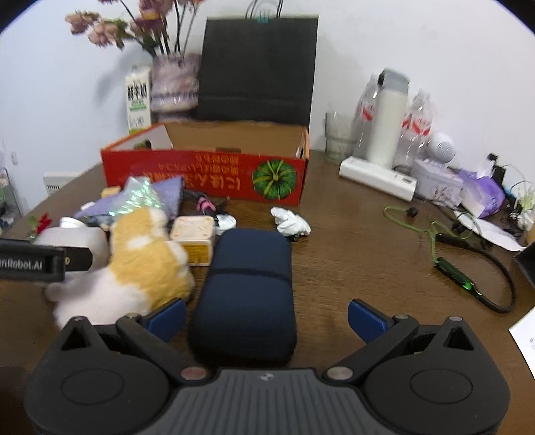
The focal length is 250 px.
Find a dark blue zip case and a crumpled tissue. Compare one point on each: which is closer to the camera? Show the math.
Dark blue zip case: at (249, 287), depth ≈ 18.0 cm
Crumpled tissue: at (291, 222), depth ≈ 26.5 cm
Compare the depths: 18.0 < 26.5
Closer: dark blue zip case
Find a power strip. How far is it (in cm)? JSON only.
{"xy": [378, 177], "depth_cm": 41.7}
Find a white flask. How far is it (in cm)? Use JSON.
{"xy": [388, 120], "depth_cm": 41.3}
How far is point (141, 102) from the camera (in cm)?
51.5
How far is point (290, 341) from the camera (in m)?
0.151
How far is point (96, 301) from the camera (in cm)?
13.2
